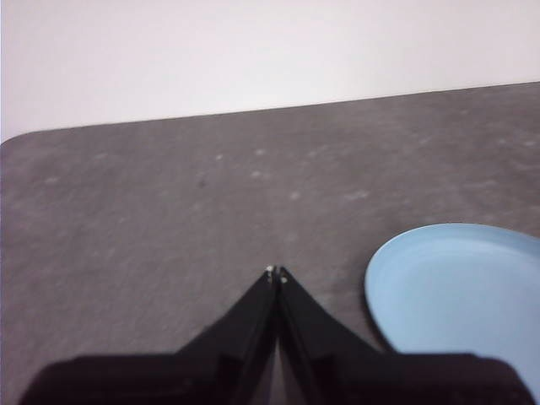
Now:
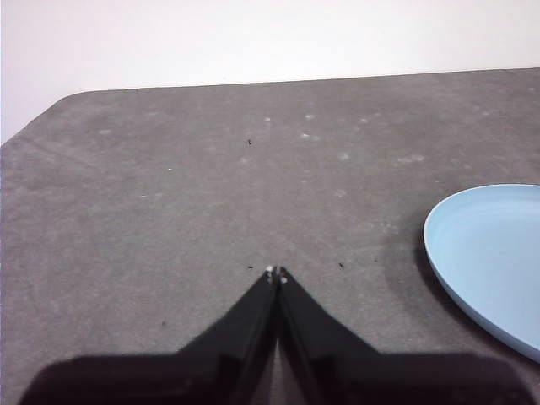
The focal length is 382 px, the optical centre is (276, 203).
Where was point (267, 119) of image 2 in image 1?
[219, 156]
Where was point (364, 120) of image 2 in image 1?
[311, 153]
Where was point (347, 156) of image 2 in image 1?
[296, 195]
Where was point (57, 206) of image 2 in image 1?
[6, 272]
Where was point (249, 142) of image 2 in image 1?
[201, 184]
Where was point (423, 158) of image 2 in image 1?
[366, 194]
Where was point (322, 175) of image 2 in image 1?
[274, 218]
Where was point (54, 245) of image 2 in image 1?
[5, 319]
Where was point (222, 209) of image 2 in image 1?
[176, 264]
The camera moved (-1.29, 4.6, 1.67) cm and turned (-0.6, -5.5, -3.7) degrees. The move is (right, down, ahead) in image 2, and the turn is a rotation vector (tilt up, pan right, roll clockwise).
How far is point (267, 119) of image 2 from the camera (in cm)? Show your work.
Match in image 1: (219, 156)
Lens distortion: small
Corrected for the turn = (219, 156) rotated by (0.6, 5.5, 3.7) degrees = (259, 150)
Disparity in y = 150 - 119 = 31 px
Pixels from centre = 150 - 203 = -53 px
Depth = (focal length × move down - pixels from centre × move ahead) / disparity = (382 × 4.6 - (-53) × 1.67) / 31 = (1757.2 - (-88.51)) / 31 = 1845.71 / 31 = 59.5 cm
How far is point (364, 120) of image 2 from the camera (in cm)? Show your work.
Match in image 1: (311, 153)
Lens distortion: small
Corrected for the turn = (311, 153) rotated by (0.6, 5.5, 3.7) degrees = (352, 152)
Disparity in y = 152 - 120 = 32 px
Pixels from centre = 152 - 203 = -51 px
Depth = (focal length × move down - pixels from centre × move ahead) / disparity = (382 × 4.6 - (-51) × 1.67) / 32 = (1757.2 - (-85.17)) / 32 = 1842.37 / 32 = 57.6 cm
